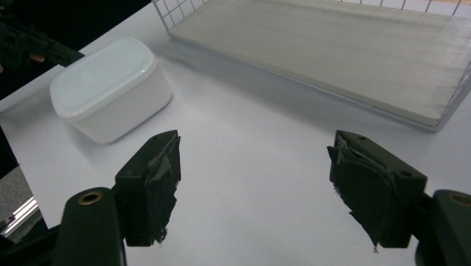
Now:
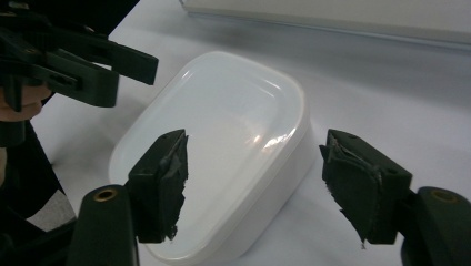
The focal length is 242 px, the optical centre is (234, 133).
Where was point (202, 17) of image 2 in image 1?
[182, 44]
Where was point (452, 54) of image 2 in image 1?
[348, 106]
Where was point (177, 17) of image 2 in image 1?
[160, 39]
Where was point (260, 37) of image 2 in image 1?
[226, 69]
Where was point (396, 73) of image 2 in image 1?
[313, 112]
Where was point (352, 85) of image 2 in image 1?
[284, 116]
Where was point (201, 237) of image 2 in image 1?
hidden
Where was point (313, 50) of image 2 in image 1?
[263, 86]
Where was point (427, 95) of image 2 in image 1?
[329, 130]
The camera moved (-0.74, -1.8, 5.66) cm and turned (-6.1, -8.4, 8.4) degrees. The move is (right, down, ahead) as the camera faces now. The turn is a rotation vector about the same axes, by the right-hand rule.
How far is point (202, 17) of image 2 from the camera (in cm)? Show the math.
Same point in image 1: (182, 44)
Lens distortion: small
Corrected for the turn = (182, 44) rotated by (6.1, 8.4, -8.4) degrees = (202, 22)
Disparity in y = 22 − 17 = 5 px, too small to triangulate
Depth ≈ 33.4 cm
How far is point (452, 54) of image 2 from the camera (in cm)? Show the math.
Same point in image 1: (348, 106)
Lens distortion: small
Corrected for the turn = (348, 106) rotated by (6.1, 8.4, -8.4) degrees = (390, 55)
Disparity in x = 390 − 452 = -62 px
Pixels from centre = 390 − 234 = 156 px
Depth = (focal length × move right − pixels from centre × move ahead) / disparity = (242 × (-0.74) − 156 × 5.66) / (-62) = (-179.08 − 882.96) / (-62) = -1062.04 / (-62) = 17.1 cm
